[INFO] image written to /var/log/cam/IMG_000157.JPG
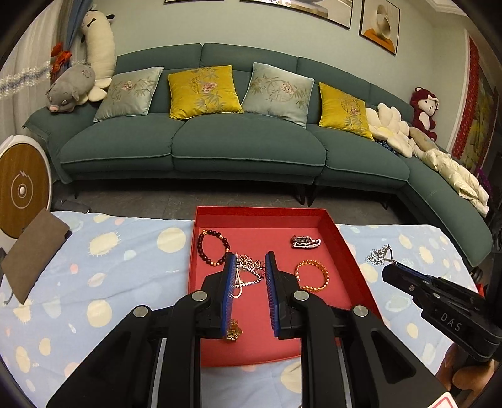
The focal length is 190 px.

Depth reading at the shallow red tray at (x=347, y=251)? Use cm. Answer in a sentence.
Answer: Its depth is about 28.1 cm.
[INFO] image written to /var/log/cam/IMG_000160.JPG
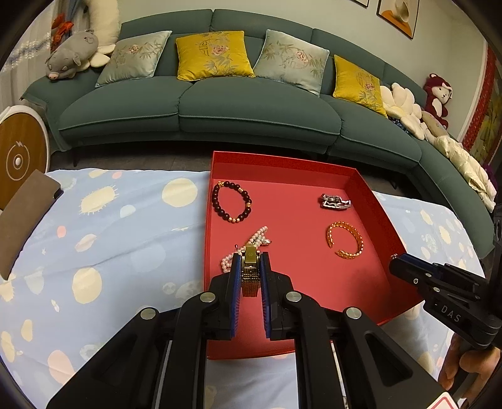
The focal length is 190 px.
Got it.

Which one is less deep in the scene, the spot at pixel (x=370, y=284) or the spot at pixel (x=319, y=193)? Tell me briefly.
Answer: Should be the spot at pixel (x=370, y=284).
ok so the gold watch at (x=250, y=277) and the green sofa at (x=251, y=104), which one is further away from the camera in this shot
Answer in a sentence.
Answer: The green sofa is further.
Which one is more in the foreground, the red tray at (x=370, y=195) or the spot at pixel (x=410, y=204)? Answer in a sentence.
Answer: The red tray at (x=370, y=195) is the nearer one.
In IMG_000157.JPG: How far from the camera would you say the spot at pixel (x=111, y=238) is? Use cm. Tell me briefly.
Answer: About 28.1 cm.
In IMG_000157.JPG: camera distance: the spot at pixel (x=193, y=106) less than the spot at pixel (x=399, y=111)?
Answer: Yes
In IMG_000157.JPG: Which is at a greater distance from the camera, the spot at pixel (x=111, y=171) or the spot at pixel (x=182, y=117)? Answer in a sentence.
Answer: I think the spot at pixel (x=182, y=117).
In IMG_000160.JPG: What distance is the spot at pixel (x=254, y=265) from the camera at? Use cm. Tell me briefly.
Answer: 11.8 cm or so.
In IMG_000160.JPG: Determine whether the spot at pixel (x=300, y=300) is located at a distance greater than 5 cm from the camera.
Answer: Yes
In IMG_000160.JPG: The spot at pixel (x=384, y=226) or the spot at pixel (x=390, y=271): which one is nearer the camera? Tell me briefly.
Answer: Going with the spot at pixel (x=390, y=271).
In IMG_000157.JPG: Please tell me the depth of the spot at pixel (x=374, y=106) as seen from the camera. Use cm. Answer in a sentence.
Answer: The spot at pixel (x=374, y=106) sits about 126.0 cm away.
